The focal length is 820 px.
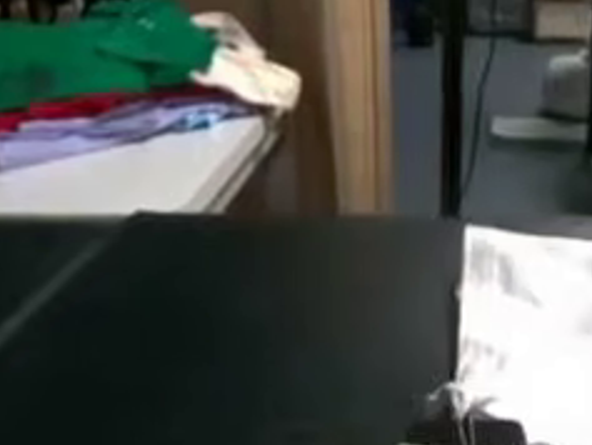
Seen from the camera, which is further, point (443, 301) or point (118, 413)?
point (443, 301)

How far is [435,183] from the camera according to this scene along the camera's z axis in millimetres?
2971

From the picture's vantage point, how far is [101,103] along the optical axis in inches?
31.18

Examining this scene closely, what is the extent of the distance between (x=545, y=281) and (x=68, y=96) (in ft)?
1.714

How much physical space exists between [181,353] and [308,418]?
0.087m

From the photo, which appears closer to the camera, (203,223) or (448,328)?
(448,328)

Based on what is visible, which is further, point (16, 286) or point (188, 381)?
point (16, 286)

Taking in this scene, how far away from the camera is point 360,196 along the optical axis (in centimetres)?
188.9

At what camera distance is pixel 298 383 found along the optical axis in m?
0.373

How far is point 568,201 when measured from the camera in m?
2.726

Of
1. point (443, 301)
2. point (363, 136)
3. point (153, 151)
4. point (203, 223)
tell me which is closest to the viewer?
point (443, 301)

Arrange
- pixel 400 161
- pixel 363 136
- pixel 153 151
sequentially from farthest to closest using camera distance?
1. pixel 400 161
2. pixel 363 136
3. pixel 153 151

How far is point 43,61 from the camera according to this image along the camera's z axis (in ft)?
2.691

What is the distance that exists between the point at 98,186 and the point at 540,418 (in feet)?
1.440

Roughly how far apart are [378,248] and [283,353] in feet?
0.417

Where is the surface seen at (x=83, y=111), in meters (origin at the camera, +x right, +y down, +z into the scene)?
(-0.187, -0.100, 0.786)

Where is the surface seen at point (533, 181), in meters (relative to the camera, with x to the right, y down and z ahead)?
(0.878, -0.153, 2.940)

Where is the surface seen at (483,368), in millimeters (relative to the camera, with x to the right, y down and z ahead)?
(85, 66, 361)

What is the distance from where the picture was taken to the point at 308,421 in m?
0.346

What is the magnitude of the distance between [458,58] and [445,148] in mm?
153

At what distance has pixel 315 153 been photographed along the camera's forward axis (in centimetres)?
101.8

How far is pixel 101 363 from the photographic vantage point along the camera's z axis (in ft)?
1.326

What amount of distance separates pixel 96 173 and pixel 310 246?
250 millimetres
